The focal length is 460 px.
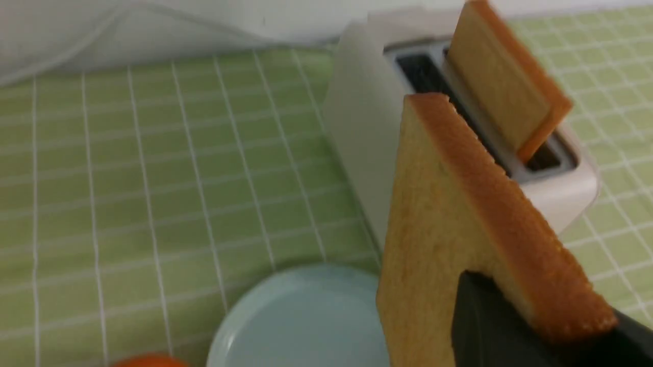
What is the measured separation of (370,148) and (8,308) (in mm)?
314

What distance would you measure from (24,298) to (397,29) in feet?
1.212

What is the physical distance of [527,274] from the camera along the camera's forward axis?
0.332 ft

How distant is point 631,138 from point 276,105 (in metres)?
0.443

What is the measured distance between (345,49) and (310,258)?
0.187 metres

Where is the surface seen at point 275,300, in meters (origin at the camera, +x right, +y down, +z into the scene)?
(-0.045, 0.094, 0.388)

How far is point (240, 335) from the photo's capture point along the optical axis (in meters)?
0.370

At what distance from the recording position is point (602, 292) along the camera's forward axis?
0.458 metres

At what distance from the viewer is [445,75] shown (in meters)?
0.351

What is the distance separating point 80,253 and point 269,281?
16.5 centimetres

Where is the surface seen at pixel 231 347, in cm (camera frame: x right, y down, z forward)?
(-7.7, 12.5, 36.3)

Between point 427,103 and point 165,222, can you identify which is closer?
point 427,103

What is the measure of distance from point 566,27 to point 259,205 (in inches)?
21.60

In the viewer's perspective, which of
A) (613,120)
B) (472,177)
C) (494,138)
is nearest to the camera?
(472,177)

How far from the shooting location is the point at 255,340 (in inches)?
14.59

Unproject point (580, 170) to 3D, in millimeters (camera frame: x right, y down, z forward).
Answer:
(167, -12, 308)

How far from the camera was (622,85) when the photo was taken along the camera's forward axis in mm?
631

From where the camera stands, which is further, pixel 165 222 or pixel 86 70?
pixel 86 70

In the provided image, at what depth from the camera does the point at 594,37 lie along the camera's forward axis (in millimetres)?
683

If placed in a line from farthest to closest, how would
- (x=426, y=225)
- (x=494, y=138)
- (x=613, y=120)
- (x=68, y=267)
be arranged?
(x=613, y=120) > (x=68, y=267) > (x=494, y=138) > (x=426, y=225)

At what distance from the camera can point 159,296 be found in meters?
0.386

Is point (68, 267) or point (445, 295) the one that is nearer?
point (445, 295)

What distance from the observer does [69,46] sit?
47.0cm
